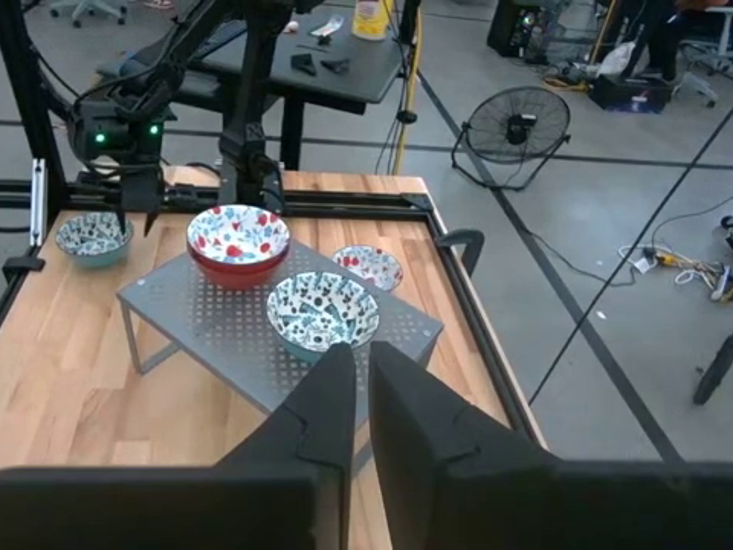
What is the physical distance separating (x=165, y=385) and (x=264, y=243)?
9.47 inches

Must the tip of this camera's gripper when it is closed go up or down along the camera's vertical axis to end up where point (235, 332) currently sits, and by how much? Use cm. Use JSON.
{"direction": "down", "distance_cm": 4.5}

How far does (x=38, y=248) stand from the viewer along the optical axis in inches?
31.31

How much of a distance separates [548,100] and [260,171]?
7.777ft

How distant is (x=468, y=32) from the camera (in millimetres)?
5434

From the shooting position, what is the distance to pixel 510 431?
6.8 centimetres

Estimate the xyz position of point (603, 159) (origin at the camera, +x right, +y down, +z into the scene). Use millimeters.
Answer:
(1600, -784, 3525)

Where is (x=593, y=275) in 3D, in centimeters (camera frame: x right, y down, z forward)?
(107.3, 0.4, 247.1)

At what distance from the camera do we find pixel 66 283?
0.747m

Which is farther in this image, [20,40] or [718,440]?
[718,440]

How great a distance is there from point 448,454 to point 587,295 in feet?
8.166

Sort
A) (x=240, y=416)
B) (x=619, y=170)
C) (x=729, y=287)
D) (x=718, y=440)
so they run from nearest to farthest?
(x=240, y=416), (x=718, y=440), (x=729, y=287), (x=619, y=170)

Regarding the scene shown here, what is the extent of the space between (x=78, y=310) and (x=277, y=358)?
0.389 m

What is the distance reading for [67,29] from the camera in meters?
3.905

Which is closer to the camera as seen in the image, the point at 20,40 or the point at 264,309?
the point at 264,309

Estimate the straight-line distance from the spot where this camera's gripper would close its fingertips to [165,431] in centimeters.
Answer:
57.6

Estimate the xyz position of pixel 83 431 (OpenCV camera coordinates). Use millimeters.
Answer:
(-349, 193, 573)

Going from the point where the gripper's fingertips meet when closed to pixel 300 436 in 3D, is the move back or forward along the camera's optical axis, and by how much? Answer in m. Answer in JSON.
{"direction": "back", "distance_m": 0.046}

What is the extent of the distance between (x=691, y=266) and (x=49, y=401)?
9.432 ft

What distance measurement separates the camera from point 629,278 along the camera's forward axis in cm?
250.2

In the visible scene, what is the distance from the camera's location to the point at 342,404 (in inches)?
2.96

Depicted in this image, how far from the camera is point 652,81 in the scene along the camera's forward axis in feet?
14.446

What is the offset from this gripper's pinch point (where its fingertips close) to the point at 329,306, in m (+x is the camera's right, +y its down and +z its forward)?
(-0.044, 0.016, 0.455)

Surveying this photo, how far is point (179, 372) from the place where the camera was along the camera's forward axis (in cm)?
66.6

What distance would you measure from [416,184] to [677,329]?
5.634 ft

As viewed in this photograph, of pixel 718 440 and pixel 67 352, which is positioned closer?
pixel 67 352

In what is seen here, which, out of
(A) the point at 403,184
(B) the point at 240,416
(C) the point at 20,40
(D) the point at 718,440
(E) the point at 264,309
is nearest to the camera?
(E) the point at 264,309
